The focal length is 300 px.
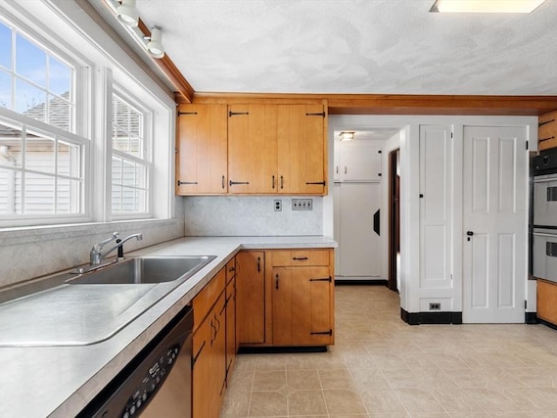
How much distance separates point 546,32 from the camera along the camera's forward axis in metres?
1.87

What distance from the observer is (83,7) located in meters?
1.56

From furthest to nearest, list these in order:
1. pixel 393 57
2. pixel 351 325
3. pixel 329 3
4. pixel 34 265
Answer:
pixel 351 325
pixel 393 57
pixel 329 3
pixel 34 265

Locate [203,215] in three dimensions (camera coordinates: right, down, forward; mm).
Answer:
(-785, 72, 3178)

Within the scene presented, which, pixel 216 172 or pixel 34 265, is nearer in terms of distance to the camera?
pixel 34 265

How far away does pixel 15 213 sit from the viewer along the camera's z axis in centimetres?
139

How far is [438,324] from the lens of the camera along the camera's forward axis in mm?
3126

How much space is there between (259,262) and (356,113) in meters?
1.86

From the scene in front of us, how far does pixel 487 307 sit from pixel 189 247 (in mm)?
3103

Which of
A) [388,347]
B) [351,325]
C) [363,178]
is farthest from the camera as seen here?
[363,178]

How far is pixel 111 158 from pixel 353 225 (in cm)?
367

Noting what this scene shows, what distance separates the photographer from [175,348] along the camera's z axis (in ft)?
3.28

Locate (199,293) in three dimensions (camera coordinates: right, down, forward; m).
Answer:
(-0.34, 0.36, 1.31)

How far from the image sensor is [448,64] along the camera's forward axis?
228cm

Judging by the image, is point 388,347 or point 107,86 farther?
point 388,347

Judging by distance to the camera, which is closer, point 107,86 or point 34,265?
point 34,265

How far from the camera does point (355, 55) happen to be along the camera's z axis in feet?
7.06

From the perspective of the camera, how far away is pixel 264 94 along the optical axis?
286 cm

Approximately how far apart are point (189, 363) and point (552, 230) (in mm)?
3438

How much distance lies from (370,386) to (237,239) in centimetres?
158

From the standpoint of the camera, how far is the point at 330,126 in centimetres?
318

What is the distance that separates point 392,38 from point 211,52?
1.22 metres

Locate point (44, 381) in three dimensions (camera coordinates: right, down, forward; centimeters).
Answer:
(-41, 30, 54)
